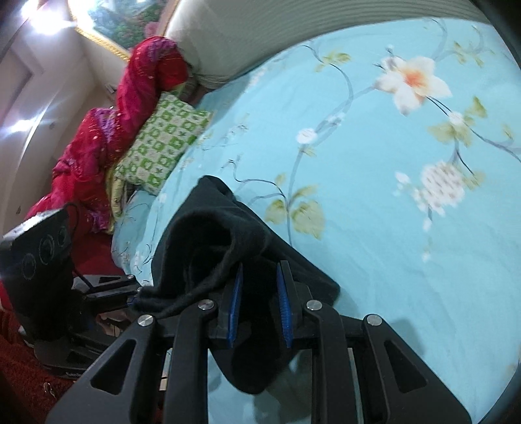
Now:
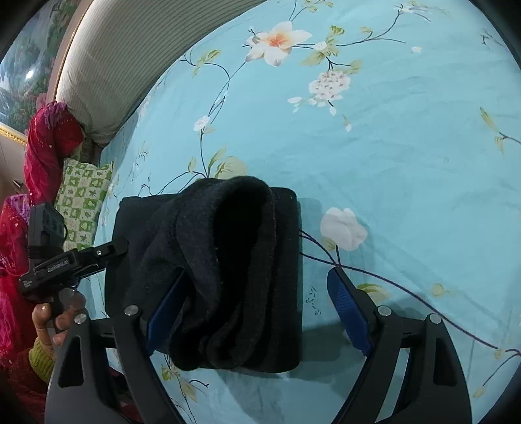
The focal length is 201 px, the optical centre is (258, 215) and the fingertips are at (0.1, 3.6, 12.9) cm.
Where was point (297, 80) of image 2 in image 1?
[415, 150]
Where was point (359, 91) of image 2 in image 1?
[461, 219]
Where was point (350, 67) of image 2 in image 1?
[472, 176]
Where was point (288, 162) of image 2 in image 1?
[359, 251]
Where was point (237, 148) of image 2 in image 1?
[325, 197]
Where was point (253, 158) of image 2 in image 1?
[334, 220]
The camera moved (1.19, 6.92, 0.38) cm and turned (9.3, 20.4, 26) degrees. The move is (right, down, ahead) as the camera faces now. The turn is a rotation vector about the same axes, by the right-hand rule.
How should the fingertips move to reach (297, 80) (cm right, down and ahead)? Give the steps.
In image 1: (415, 150)
Lens distortion: large, but it has little effect on this depth
Without the rotation = (415, 150) rotated by (-9.3, -20.4, -26) degrees = (292, 155)
Shift in y = 155 - 80 = 75 px
Pixels from centre = 155 - 215 = -60 px
Depth = (focal length * move down - pixels from centre * move ahead) / shift = (201 * 6.92 - (-60) * 0.38) / 75 = (1390.92 - (-22.8)) / 75 = 1413.72 / 75 = 18.8 cm
Right of the camera: about 4.4 cm
Down from the camera: about -15.5 cm
From the fingertips = (right, down, depth) - fingertips = (4.4, -15.5, 18.8) - (0.1, 3.6, 12.9) = (4.3, -19.1, 5.9) cm
Between the fingers? no
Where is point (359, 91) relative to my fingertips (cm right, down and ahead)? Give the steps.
In image 1: (461, 219)
Lens distortion: large, but it has little effect on this depth
Without the rotation = (461, 219) rotated by (-9.3, -20.4, -26) degrees = (344, 191)
Shift in y = 191 - 91 = 100 px
Pixels from centre = 191 - 215 = -24 px
Depth = (focal length * move down - pixels from centre * move ahead) / shift = (201 * 6.92 - (-24) * 0.38) / 100 = (1390.92 - (-9.12)) / 100 = 1400.04 / 100 = 14.0 cm
Right of the camera: about 9.2 cm
Down from the camera: about -11.3 cm
From the fingertips = (right, down, depth) - fingertips = (9.2, -11.3, 14.0) - (0.1, 3.6, 12.9) = (9.1, -14.9, 1.1) cm
Between the fingers? no
